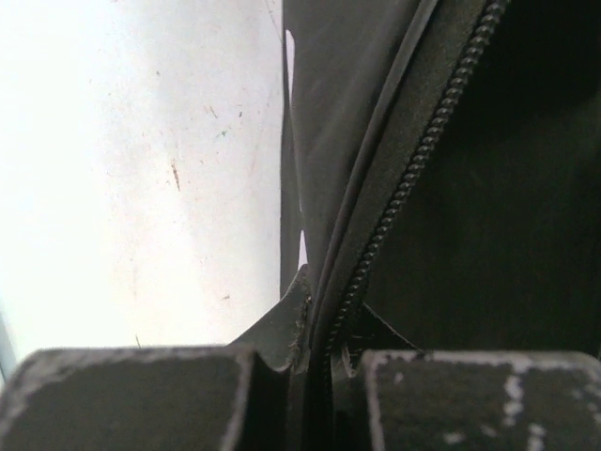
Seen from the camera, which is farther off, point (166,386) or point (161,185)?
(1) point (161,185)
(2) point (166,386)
(1)
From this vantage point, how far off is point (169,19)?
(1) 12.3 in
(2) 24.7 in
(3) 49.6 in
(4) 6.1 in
(1)
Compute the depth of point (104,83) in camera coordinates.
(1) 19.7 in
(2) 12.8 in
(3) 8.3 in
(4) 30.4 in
(2)
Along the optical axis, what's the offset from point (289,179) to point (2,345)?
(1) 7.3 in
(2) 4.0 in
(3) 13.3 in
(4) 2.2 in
(4)
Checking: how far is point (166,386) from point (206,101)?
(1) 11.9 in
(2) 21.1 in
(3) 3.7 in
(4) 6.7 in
(1)
